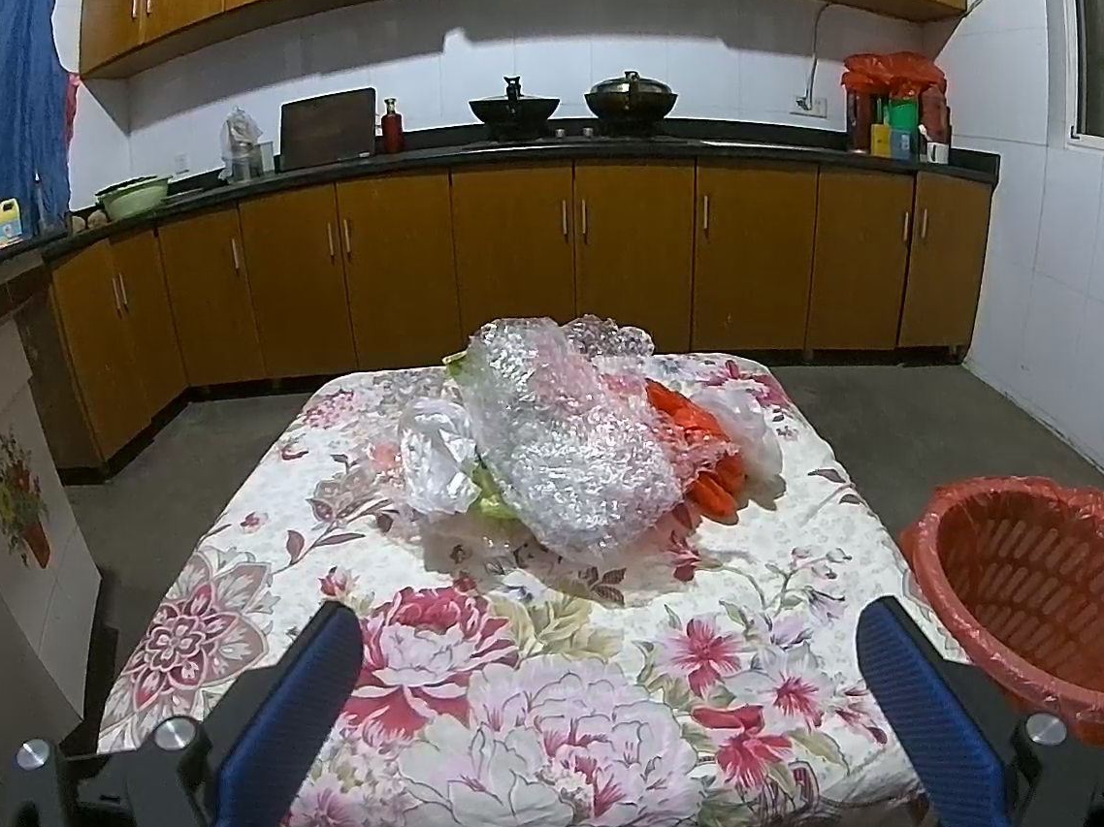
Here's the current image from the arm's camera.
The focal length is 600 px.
Query: What sign is the red-lined trash basket seen at 1055,589's horizontal offset from centre if rightward counts as positive, negative or positive?
Result: positive
Query: Suppose a half-photo thumbnail must include the part of the red-lined trash basket seen at 1055,589. Which half, left or right, should it show?
Result: right
Query: Mirror this picture across its horizontal midline: is the red plastic bag seen at 905,74 now right or left of centre?
Result: right
